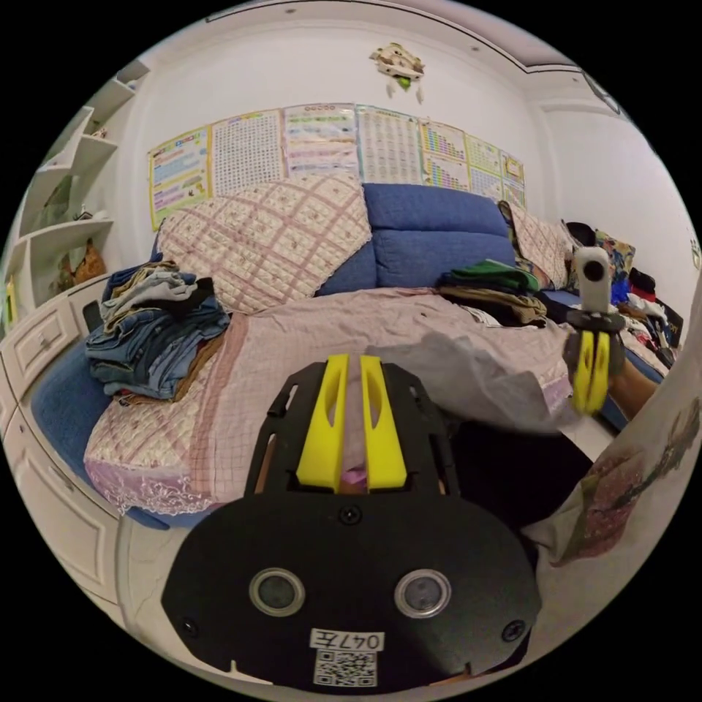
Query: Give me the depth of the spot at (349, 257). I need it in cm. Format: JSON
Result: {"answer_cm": 236.2}
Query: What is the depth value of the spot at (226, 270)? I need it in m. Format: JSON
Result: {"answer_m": 2.048}
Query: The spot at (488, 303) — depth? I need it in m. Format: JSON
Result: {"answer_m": 2.021}
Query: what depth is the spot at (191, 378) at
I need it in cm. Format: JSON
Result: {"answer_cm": 142.8}
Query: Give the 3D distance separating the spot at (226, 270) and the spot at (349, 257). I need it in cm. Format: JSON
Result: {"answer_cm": 152.4}
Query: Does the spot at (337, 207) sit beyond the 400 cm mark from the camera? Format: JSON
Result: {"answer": false}
